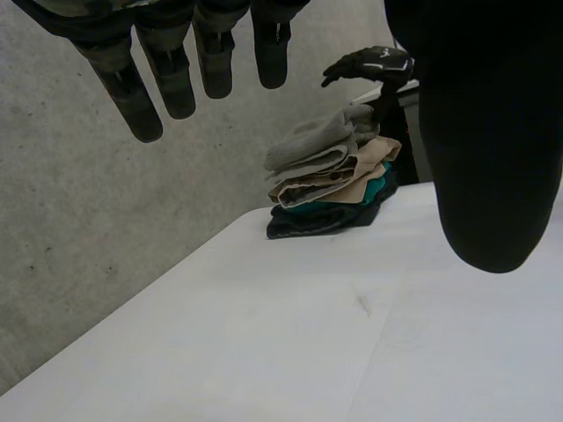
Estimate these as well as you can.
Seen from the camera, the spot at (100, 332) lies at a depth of 61.2 cm.
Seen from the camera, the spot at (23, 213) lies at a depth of 57.9 cm.
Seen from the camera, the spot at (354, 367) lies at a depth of 34.3 cm.
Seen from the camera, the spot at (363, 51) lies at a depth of 63.4 cm.
